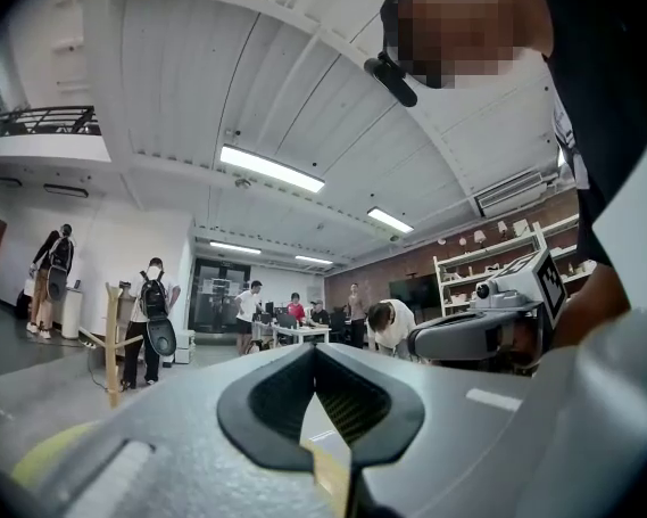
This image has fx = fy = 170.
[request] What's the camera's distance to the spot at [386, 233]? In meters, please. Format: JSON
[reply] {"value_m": 4.544}
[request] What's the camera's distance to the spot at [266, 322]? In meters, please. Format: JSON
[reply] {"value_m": 4.090}
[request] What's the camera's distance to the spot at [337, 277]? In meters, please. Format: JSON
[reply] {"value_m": 6.779}
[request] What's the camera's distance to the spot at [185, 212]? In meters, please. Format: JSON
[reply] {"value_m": 2.989}
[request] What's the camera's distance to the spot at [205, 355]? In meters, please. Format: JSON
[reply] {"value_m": 3.116}
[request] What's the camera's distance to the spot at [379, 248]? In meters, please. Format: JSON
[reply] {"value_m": 5.660}
